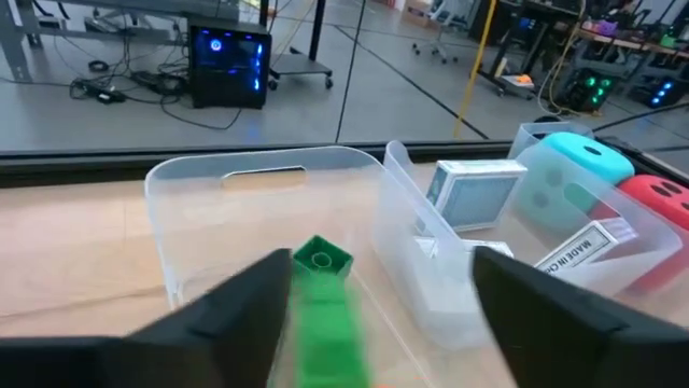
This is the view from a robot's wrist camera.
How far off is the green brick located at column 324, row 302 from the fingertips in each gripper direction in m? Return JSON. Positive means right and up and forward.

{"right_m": -0.022, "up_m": -0.061, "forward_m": 0.060}

